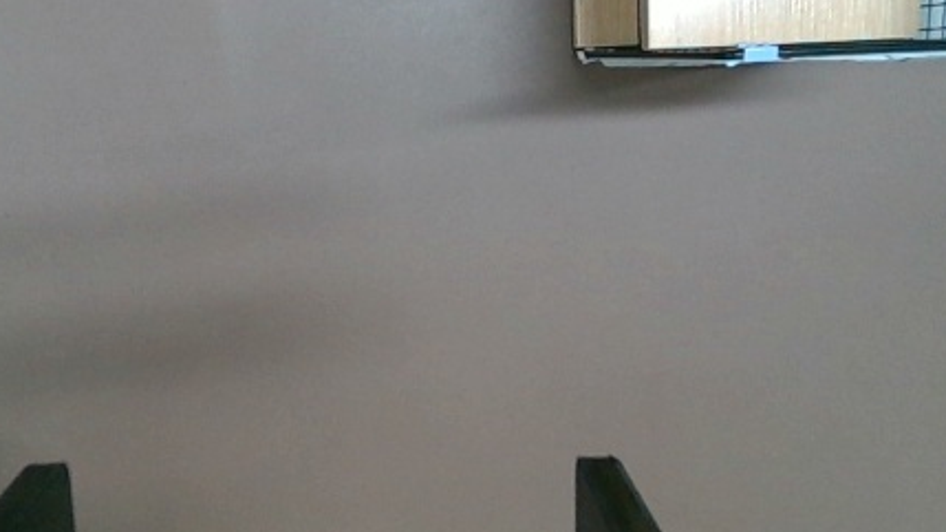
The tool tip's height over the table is 469 mm.
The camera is 617 mm above the table.
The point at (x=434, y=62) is 0 mm above the table.
